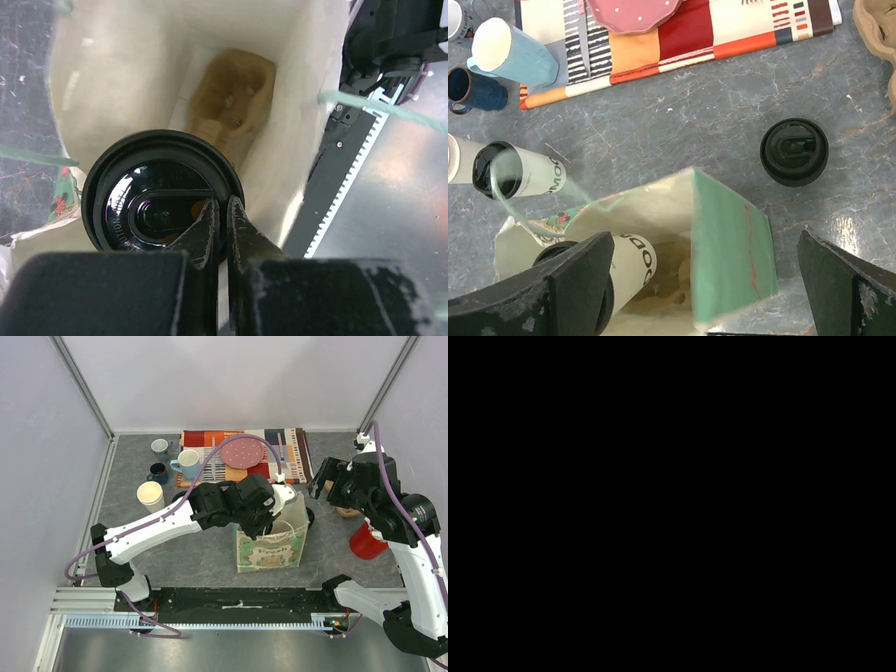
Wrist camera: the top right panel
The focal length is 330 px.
- Who is nearer to the camera, the light blue mug located at (512, 56) or the loose lid located at (794, 151)?
- the loose lid
- Straight-line distance, the striped placemat located at (693, 30) to the pink dotted plate located at (630, 5)? No need to be exact.
- 13 centimeters
- I'm about to grab the loose lid located at (794, 151). How wide is it? No need to be exact.
- 9 centimeters
- How much jaw opening does the light blue mug located at (512, 56) require? No need to be exact.
- 8 centimeters
- Tell me the distance from the camera to the navy mug located at (469, 88). No need to be exact.
- 56 centimeters
